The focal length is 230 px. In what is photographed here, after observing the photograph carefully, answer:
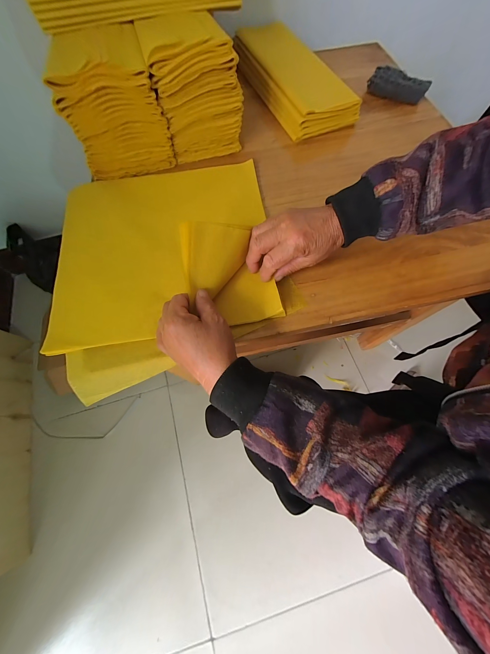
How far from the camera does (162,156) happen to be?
39.4 cm

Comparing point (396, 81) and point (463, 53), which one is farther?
point (463, 53)

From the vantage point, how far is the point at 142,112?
33.6cm

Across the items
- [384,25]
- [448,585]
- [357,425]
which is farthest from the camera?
[384,25]

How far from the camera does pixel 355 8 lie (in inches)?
24.32

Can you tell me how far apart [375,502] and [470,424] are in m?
0.095

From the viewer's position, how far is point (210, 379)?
22.7cm

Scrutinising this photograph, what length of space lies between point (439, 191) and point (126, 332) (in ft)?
1.292

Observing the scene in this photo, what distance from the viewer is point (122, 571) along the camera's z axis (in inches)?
24.14

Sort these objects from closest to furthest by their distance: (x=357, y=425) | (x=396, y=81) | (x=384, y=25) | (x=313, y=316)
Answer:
(x=357, y=425)
(x=313, y=316)
(x=396, y=81)
(x=384, y=25)

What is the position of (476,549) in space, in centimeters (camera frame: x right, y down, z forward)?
(12.6, 12.1, 12.6)

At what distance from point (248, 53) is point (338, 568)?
1.222 meters

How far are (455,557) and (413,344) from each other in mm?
736

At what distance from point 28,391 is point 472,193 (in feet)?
3.595

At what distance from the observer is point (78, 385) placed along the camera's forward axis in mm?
287

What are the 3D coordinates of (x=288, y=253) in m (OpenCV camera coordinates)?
(0.051, -0.086, 0.270)

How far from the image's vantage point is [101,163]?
37.9cm

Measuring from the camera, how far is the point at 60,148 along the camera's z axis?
613 millimetres

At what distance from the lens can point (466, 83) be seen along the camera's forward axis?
2.682 ft

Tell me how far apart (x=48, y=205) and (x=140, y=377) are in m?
0.763

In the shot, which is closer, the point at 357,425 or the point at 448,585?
the point at 448,585

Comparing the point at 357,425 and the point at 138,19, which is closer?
the point at 357,425

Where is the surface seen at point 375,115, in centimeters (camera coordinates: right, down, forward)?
(25.6, -41.1, 45.1)
